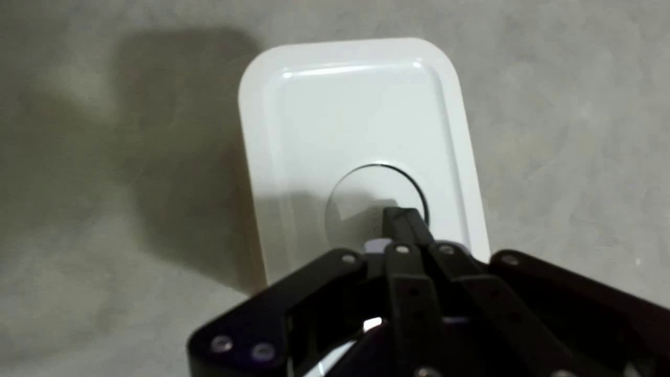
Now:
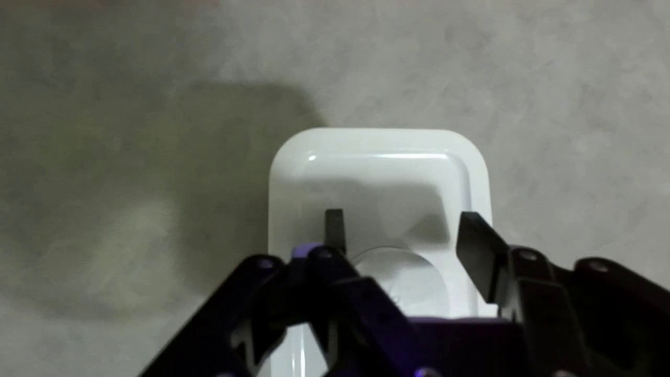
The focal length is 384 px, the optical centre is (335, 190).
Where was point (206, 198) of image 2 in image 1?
[134, 159]
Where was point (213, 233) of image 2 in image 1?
[148, 197]
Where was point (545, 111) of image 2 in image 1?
[474, 45]
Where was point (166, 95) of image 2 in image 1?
[67, 46]
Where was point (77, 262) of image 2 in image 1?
out of view
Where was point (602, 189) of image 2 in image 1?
[530, 117]
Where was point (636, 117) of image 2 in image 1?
[554, 46]
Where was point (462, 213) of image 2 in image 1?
moved
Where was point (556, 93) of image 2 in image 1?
[483, 26]
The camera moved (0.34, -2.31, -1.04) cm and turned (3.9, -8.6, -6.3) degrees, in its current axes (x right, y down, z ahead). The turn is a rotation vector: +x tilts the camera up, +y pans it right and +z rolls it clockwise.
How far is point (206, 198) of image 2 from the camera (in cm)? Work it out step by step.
Same point in image 1: (134, 159)
Lens distortion: small
With the camera's turn undone = (134, 159) rotated by (-3.9, 8.6, 6.3) degrees = (206, 169)
Disparity in y = 169 - 198 = -29 px
Pixels from centre = 169 - 190 = -21 px
Depth = (focal length · move down - pixels from centre · move ahead) / disparity = (384 · (-2.31) - (-21) · (-1.04)) / (-29) = (-887.04 - 21.84) / (-29) = -908.88 / (-29) = 31.3 cm
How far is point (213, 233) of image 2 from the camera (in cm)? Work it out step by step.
Same point in image 1: (148, 197)
Lens distortion: small
With the camera's turn undone = (148, 197) rotated by (-3.9, 8.6, 6.3) degrees = (214, 206)
Disparity in y = 206 - 233 = -27 px
Pixels from centre = 206 - 190 = 16 px
Depth = (focal length · move down - pixels from centre · move ahead) / disparity = (384 · (-2.31) - 16 · (-1.04)) / (-27) = (-887.04 - (-16.64)) / (-27) = -870.4 / (-27) = 32.2 cm
